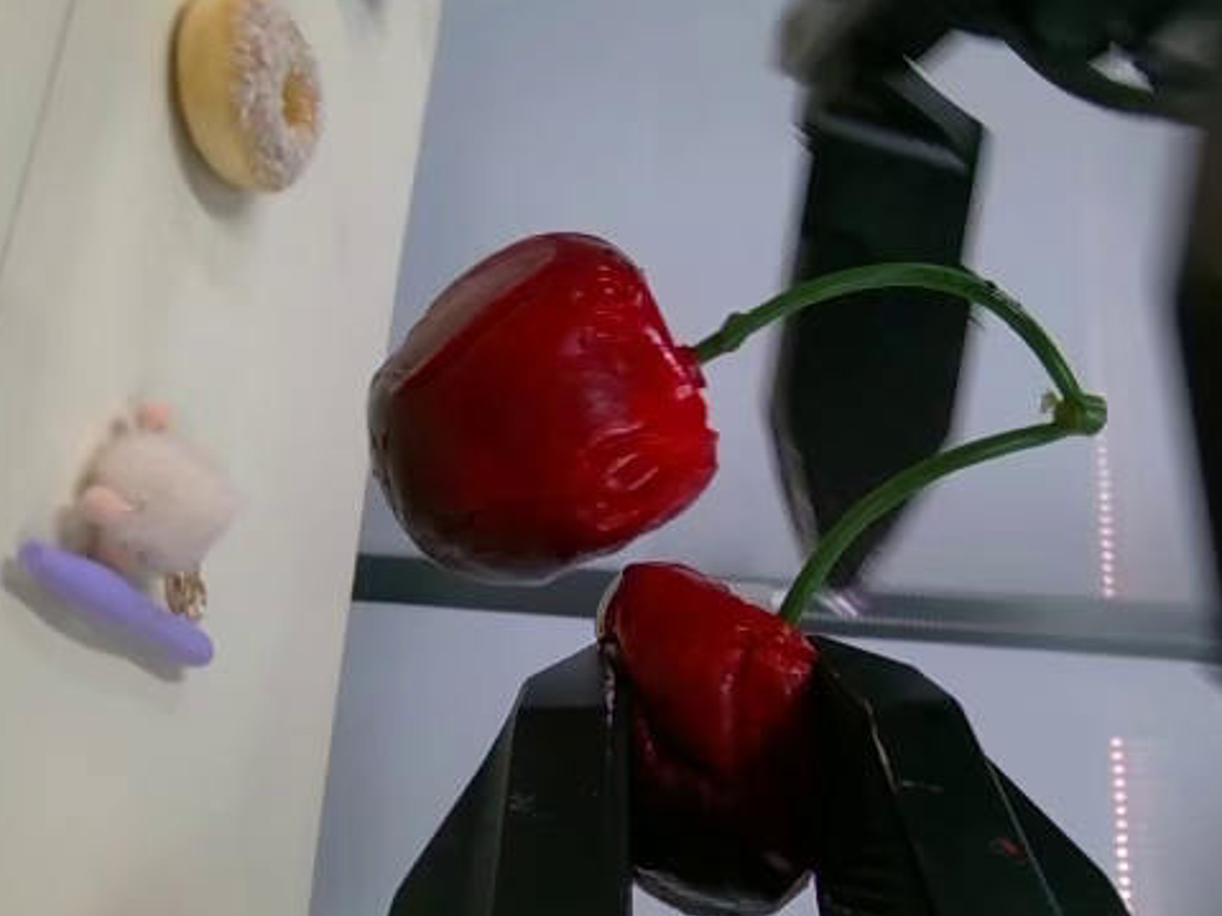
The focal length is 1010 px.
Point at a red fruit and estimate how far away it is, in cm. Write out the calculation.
Pixel: (542, 432)
Endpoints: (393, 506), (667, 332)
Span in the image = sqrt((667 - 393)**2 + (506 - 332)**2) = 325 px
Physical span ~ 2.9 cm
Distance from the camera = focal length * physical span / span in the image = 1010 * 2.9 / 325 = 9.0 cm
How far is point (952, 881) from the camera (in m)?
0.06
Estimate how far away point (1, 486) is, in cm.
29.5
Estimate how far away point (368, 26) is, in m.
0.61
